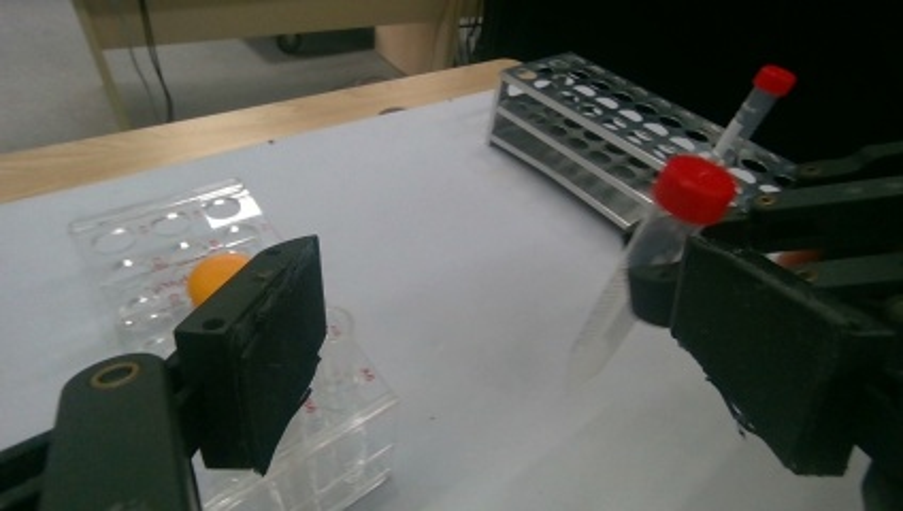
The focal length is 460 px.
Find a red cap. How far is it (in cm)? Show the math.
Pixel: (695, 188)
Opposite edges: (660, 173), (727, 206)
Span in the image = sqrt((727 - 660)**2 + (206 - 173)**2) = 75 px
True span ~ 2.0 cm
Distance from the camera = focal length * true span / span in the image = 460 * 2.0 / 75 = 12.3 cm
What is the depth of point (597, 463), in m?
0.236
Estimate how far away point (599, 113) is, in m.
0.362
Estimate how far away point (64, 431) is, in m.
0.053
